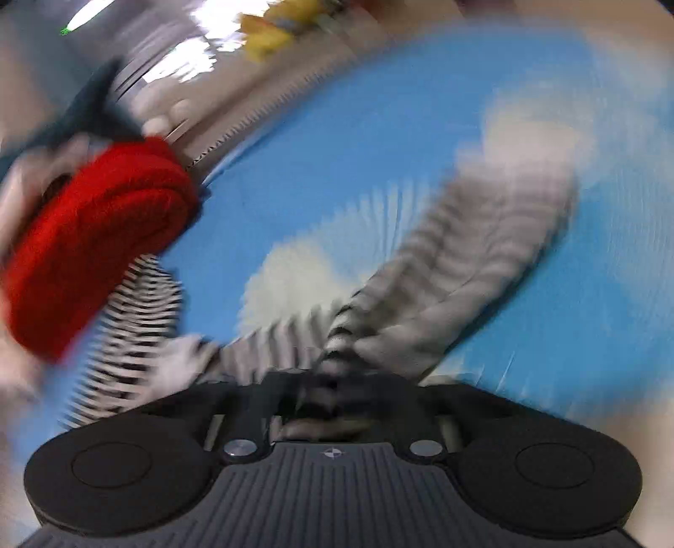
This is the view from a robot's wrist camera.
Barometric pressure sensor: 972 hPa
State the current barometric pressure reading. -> 972 hPa
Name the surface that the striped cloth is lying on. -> the blue and cream bedspread
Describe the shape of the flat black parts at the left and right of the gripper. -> rounded, like discs
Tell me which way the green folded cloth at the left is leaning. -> There is no green folded cloth at the left; the one there is red.
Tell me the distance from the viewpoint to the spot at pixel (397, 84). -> approx. 501 mm
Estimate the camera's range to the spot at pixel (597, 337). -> approx. 134 mm
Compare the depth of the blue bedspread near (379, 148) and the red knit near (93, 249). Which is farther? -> the red knit
